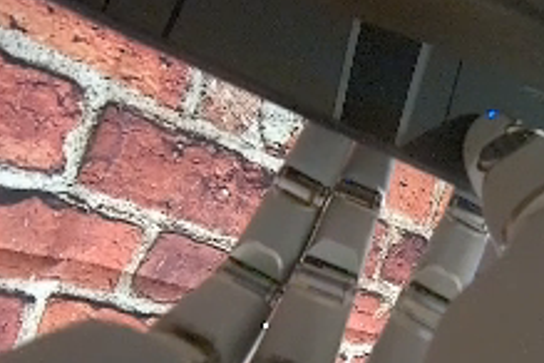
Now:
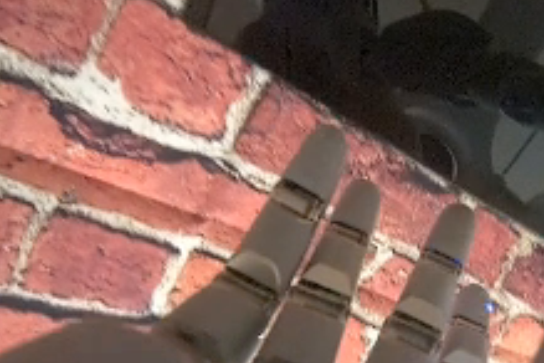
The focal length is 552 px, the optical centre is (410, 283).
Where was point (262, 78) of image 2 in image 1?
[96, 102]
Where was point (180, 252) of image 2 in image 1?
[35, 300]
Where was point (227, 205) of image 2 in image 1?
[81, 240]
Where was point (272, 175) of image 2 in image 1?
[124, 201]
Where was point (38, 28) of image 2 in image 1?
out of view
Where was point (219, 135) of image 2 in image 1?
[59, 167]
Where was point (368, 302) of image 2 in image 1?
hidden
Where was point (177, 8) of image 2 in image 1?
out of view
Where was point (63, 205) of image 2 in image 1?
out of view
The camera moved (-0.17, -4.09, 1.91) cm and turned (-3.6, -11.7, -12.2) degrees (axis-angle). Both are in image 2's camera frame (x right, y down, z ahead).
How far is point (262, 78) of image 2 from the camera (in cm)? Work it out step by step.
Same point in image 1: (96, 102)
Lens distortion: small, but non-square pixels can throw off triangulation
Depth ≈ 37.7 cm
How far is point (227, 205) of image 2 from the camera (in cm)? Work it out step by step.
Same point in image 1: (81, 240)
Lens distortion: small, but non-square pixels can throw off triangulation
Depth ≈ 41.5 cm
